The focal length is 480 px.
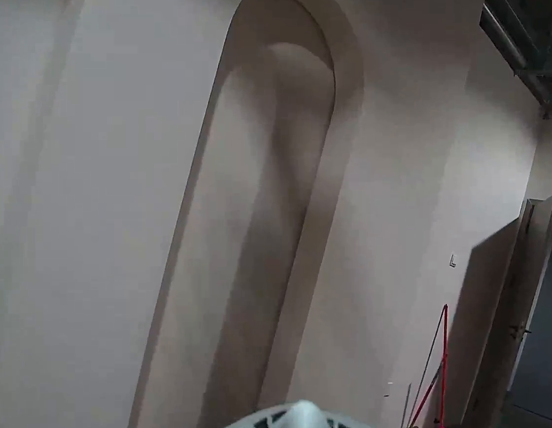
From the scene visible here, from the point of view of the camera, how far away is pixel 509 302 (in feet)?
13.062

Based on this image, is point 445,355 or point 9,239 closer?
point 9,239

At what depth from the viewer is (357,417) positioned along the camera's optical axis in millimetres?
2576

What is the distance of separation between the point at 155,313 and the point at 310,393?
893 mm

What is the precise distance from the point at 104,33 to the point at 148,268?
75.6cm

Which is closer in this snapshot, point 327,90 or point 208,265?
point 208,265

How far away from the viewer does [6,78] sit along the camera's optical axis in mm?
1472

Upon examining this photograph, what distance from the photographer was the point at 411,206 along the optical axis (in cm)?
266.5

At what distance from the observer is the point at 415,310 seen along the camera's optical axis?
324.3 centimetres

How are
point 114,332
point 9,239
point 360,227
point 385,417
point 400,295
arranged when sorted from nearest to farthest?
point 9,239 < point 114,332 < point 360,227 < point 400,295 < point 385,417

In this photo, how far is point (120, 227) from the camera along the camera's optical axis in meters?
1.582

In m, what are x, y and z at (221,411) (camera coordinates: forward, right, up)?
(2.166, -0.269, -0.919)

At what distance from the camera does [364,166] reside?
92.66 inches

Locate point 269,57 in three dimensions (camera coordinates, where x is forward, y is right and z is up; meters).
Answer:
(2.154, -0.030, 0.688)

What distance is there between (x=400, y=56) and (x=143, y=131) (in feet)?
4.799

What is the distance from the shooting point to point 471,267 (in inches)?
147.65

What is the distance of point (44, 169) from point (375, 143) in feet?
5.059

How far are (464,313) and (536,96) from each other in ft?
6.841

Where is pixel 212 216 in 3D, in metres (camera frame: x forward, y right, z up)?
(2.040, -0.271, -0.004)

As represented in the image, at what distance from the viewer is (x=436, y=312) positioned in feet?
11.303

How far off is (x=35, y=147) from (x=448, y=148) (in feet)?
7.410

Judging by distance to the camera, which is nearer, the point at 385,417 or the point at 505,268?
the point at 385,417

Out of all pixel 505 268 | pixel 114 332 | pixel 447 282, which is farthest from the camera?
pixel 505 268
